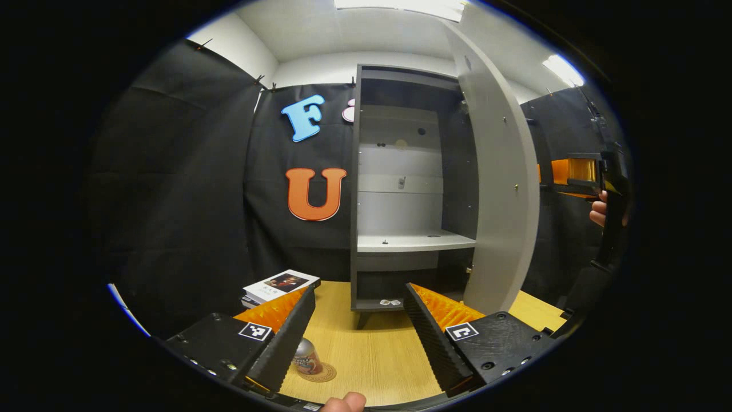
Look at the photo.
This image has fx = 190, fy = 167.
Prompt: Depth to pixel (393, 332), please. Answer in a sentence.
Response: The depth is 437 mm.

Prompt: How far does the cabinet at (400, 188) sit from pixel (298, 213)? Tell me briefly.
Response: Roughly 511 mm.

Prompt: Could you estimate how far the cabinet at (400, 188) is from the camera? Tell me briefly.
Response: Maybe 701 mm.

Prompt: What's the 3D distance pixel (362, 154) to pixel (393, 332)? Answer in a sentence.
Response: The distance is about 733 mm.

